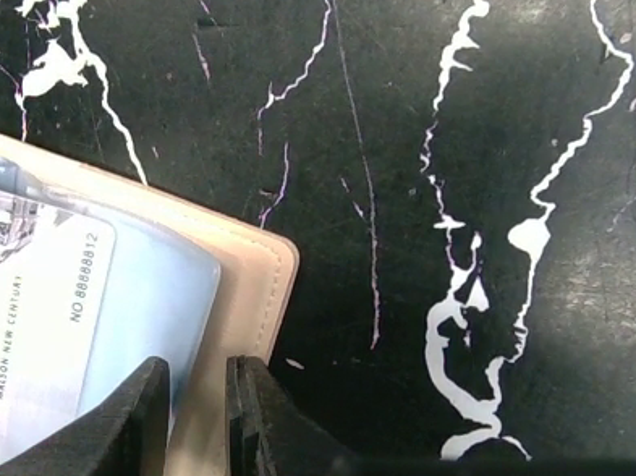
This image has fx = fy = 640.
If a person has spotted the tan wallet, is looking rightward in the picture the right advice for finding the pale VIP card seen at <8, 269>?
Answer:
no
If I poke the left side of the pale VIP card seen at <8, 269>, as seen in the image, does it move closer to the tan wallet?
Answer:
yes
